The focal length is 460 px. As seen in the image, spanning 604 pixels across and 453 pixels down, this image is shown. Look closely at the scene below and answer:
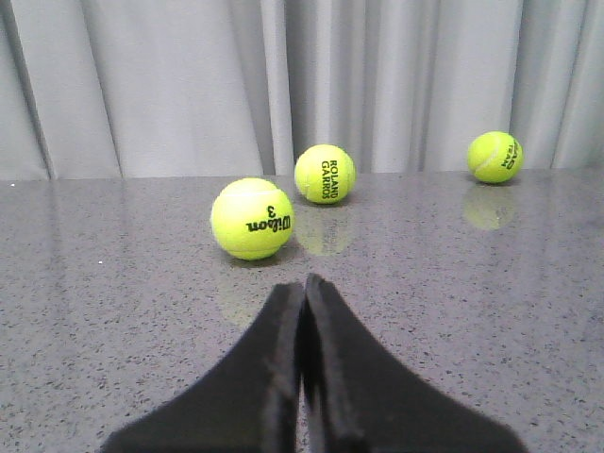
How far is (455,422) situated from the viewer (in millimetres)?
61

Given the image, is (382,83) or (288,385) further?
(382,83)

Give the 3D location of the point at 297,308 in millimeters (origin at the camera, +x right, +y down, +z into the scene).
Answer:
(-1, 23, 105)

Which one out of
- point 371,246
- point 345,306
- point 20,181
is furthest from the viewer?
point 20,181

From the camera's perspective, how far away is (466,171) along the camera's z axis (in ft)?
2.19

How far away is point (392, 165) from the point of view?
2.201 feet

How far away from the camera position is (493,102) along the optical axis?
0.65 metres

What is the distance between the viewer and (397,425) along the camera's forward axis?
0.06 meters

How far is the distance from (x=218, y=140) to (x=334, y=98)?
0.564ft

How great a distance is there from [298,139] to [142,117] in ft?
0.71

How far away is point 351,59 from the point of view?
2.106 feet

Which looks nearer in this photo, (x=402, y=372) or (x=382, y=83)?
(x=402, y=372)

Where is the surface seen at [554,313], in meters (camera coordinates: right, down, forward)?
(0.167, 0.072, 0.310)

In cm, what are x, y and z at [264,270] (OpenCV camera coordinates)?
(-3.1, 5.3, 37.7)

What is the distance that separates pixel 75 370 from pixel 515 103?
642 millimetres

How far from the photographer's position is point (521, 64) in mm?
649

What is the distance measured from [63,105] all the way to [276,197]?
396mm

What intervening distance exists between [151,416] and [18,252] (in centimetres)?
42.8

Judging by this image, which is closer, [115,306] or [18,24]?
[115,306]

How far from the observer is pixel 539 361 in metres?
0.26

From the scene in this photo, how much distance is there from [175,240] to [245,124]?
0.840ft

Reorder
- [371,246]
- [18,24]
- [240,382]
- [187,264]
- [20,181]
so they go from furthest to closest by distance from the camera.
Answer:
1. [20,181]
2. [18,24]
3. [371,246]
4. [187,264]
5. [240,382]

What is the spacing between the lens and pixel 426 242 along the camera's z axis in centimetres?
42.7
